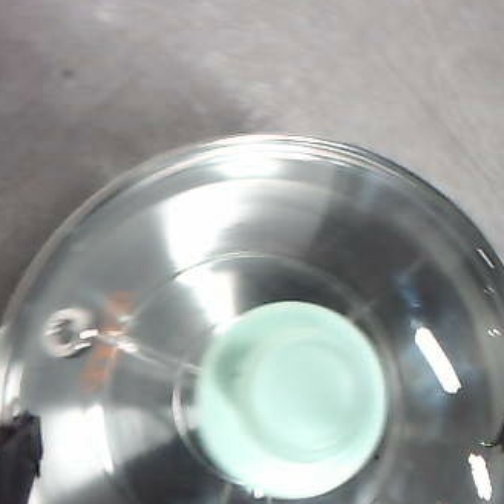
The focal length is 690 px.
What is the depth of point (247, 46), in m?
0.377
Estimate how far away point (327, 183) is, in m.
0.214
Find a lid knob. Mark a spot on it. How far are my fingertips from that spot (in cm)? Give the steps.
Where the fingertips would meet: pixel (280, 431), depth ≈ 12.3 cm
Lid knob: pixel (290, 399), depth ≈ 15.4 cm
Forward = object depth - fingertip depth = 15.4 - 12.3 = 3.1 cm
Right of the fingertips ≈ 0.2 cm
Down from the fingertips ≈ 0.0 cm
Straight-line distance = sqrt(forward^2 + right^2 + down^2) = sqrt(3.1^2 + 0.2^2 + 0.0^2) = 3.1 cm
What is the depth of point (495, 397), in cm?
20.4
